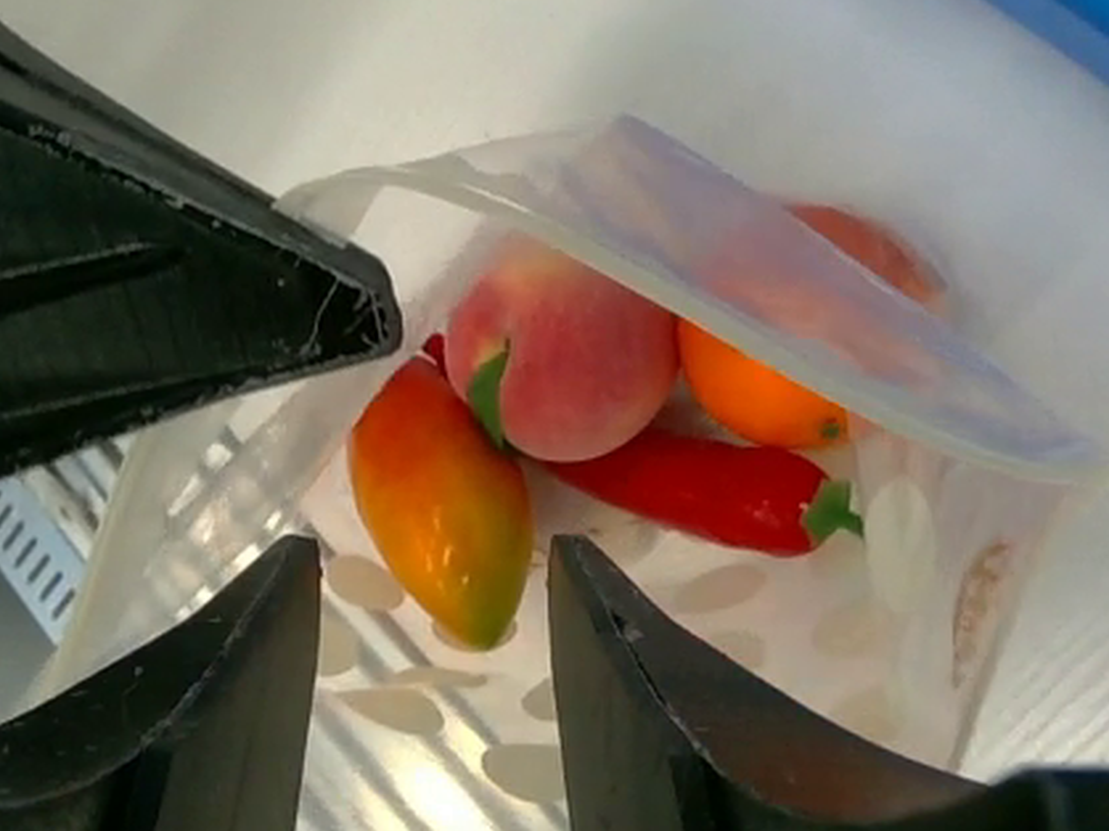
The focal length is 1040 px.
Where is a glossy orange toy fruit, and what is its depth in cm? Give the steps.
Position in the image: (438, 493)
Opposite edges: (366, 414), (520, 596)
Size in pixels = sqrt((520 - 366)^2 + (596 - 414)^2) = 238 px
Actual size: about 8.0 cm
Depth = focal length * actual size / size in pixels = 1040 * 8.0 / 238 = 35.0 cm
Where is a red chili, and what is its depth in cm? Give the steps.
Position in the image: (737, 496)
Opposite edges: (584, 463), (859, 518)
Size in pixels = sqrt((859 - 584)^2 + (518 - 463)^2) = 280 px
Actual size: about 8.8 cm
Depth = focal length * actual size / size in pixels = 1040 * 8.8 / 280 = 32.7 cm
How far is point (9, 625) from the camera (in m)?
0.491
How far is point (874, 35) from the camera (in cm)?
35.3
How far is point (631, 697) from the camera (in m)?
0.088
